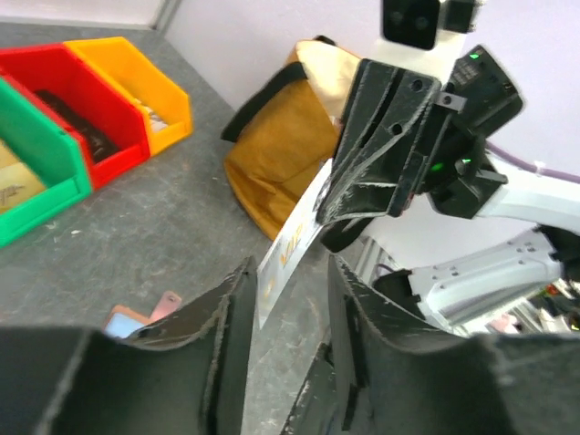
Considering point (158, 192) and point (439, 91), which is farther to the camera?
point (158, 192)

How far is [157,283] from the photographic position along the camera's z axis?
457 mm

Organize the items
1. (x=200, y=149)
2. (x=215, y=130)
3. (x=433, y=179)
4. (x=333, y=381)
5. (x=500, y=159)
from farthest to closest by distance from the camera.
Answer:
(x=215, y=130), (x=200, y=149), (x=333, y=381), (x=500, y=159), (x=433, y=179)

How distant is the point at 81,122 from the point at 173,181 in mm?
151

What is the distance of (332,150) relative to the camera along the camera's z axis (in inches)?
20.71

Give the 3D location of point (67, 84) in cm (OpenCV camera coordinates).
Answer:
(-31.4, -18.8, 50.5)

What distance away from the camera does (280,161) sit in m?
0.572

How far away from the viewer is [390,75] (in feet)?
0.791

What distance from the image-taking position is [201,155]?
2.173 ft

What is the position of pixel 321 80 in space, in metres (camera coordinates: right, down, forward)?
(0.046, -0.198, 0.516)

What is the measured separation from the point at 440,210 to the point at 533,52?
47.6cm

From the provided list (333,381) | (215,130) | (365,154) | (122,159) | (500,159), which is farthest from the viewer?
(215,130)

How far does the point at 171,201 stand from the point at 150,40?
457mm

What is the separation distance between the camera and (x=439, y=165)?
342mm

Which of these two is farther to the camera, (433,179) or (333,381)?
(333,381)

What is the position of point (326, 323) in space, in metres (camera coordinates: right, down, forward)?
(0.063, 0.182, 0.612)

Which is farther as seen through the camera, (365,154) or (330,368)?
(330,368)

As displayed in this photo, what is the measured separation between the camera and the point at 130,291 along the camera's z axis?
429 mm

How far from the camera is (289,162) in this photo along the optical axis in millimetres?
567

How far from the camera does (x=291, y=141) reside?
0.550 meters

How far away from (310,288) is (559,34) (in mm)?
612

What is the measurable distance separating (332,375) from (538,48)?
66.1 cm

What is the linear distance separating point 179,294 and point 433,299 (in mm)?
501
